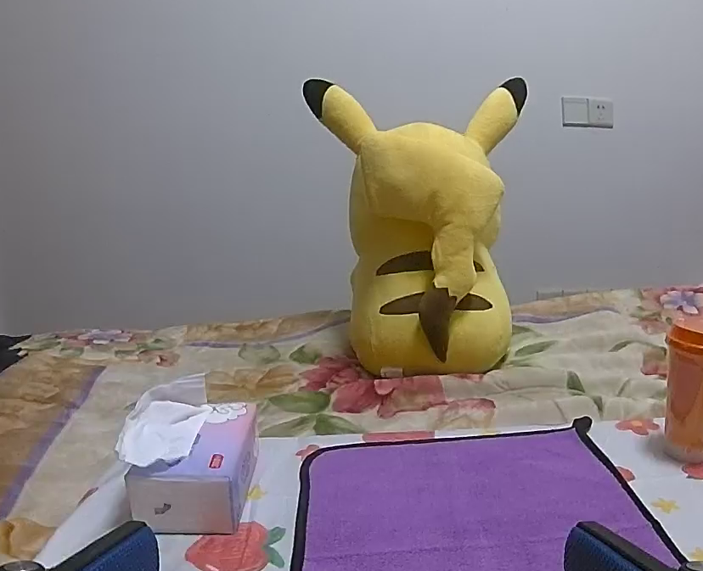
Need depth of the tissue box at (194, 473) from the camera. ~18.6 inches
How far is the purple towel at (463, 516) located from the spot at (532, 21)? ~66.4 inches
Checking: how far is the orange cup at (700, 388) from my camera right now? ~21.0 inches
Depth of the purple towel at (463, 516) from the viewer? ~19.1 inches
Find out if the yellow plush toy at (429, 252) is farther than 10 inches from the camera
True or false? true
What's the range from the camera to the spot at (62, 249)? ~72.9 inches
